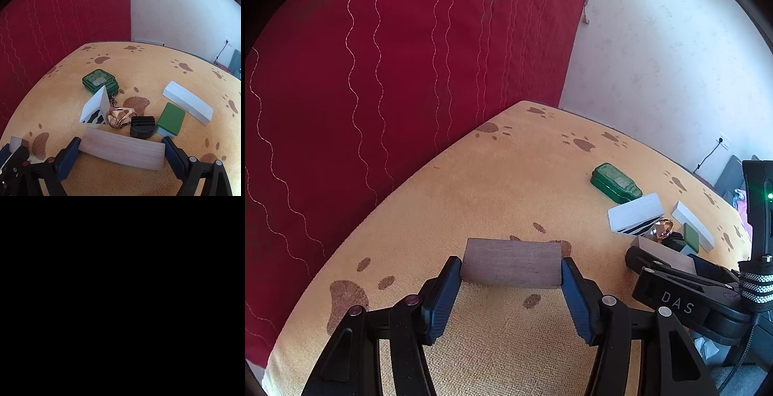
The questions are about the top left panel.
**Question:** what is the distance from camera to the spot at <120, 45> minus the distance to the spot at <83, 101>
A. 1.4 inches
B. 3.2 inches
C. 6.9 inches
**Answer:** C.

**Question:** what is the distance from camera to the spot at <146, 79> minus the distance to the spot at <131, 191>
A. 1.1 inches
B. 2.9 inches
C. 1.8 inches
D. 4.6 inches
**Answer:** D.

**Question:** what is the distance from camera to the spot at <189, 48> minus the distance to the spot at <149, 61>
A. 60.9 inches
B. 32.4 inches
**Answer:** B.

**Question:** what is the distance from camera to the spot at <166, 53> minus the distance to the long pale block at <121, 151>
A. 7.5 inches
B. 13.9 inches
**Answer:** A.

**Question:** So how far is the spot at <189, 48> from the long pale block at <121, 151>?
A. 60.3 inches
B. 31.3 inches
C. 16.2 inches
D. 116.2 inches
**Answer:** A.

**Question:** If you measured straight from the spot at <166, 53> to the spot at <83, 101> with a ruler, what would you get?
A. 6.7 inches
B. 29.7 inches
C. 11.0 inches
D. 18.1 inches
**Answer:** C.

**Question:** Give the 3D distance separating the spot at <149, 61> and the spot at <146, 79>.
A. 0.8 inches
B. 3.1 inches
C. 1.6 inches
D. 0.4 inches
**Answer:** B.

